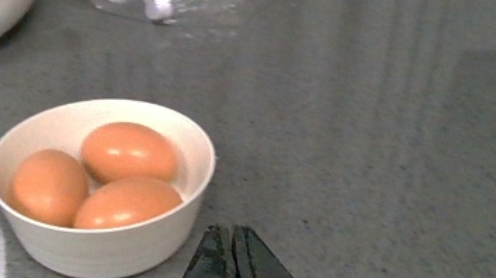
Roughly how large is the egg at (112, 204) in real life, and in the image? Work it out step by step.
Physical size ≈ 5.0 cm
Edges: (77, 212), (175, 191)
Size in the image = √((175 − 77)² + (212 − 191)²) = 100 px
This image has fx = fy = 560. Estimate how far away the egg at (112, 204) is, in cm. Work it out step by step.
Distance from the camera = focal length × physical size / size in the image = 560 × 5.0 / 100 = 28.0 cm
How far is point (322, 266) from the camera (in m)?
0.292
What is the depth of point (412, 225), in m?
0.318
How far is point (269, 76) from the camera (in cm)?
48.1
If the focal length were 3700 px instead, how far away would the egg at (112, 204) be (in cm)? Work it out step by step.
Distance from the camera = focal length × physical size / size in the image = 3700 × 5.0 / 100 = 185.0 cm
